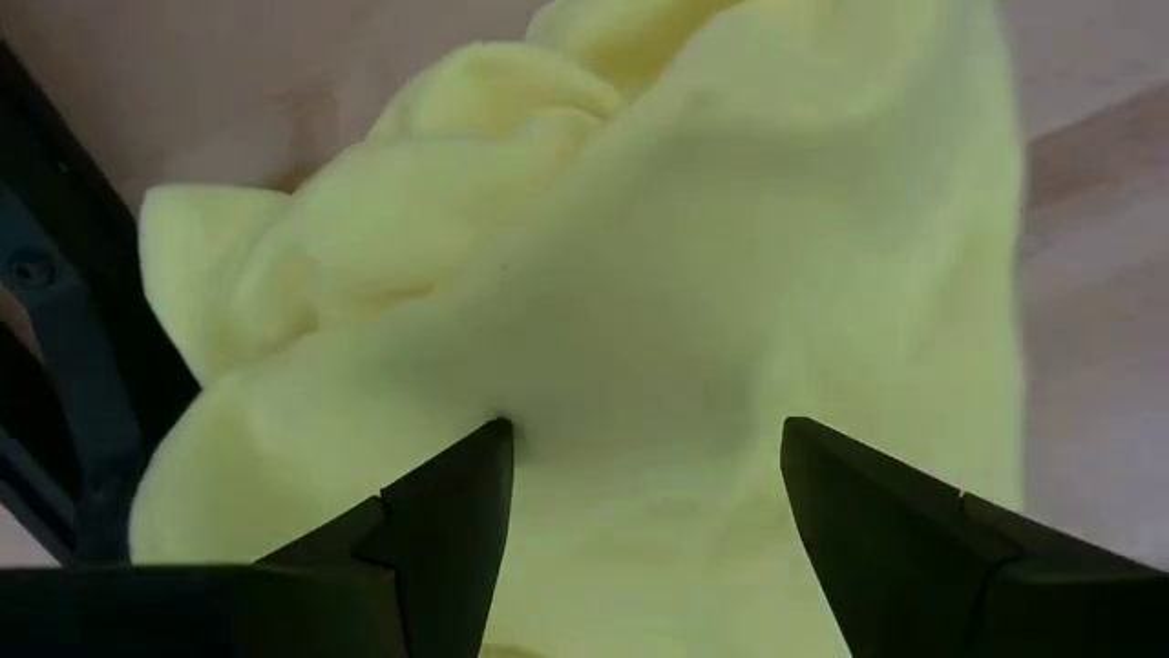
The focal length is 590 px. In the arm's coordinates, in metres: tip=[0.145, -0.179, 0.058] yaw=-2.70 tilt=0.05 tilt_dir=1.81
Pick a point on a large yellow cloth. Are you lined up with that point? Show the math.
Large yellow cloth: at (695, 275)
Going straight down, the gripper lands at: (634, 367)
Offset right in the picture ≈ 0.013 m
Offset up in the picture ≈ 0.021 m
Picture right, in the arm's axes = (cos(yaw), sin(yaw)) = (cos(-2.70), sin(-2.70)) = (-0.904, -0.427)
Picture up, in the arm's axes = (-sin(yaw), cos(yaw)) = (0.427, -0.904)
Move = offset right × picture right + offset up × picture up = 0.013 × (-0.904, -0.427) + 0.021 × (0.427, -0.904) = (-0.003, -0.025) m
Goal = tip + move = (0.145, -0.179) + (-0.003, -0.025) = (0.142, -0.204) m
Length of the move = √((-0.003)² + (-0.025)²) = 0.025 m
Lined up (within 0.02 m)? 0.025 ≥ 0.02, so no
